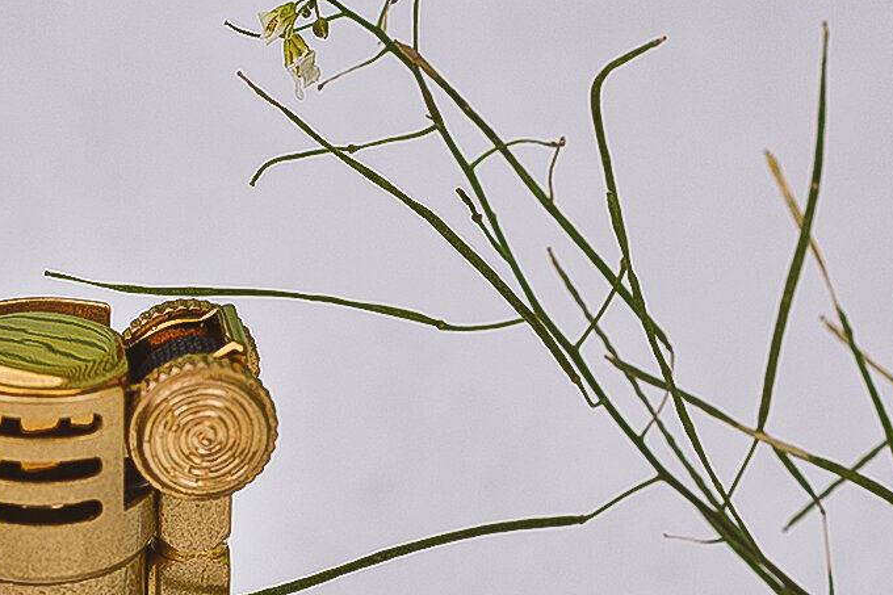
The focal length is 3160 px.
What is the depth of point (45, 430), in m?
0.251
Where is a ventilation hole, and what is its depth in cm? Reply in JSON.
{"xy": [46, 512], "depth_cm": 25.4}
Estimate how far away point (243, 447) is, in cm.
25.5
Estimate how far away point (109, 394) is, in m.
0.252
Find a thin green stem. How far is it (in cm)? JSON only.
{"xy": [388, 557], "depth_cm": 23.4}
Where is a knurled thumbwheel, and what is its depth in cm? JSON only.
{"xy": [202, 426], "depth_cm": 25.3}
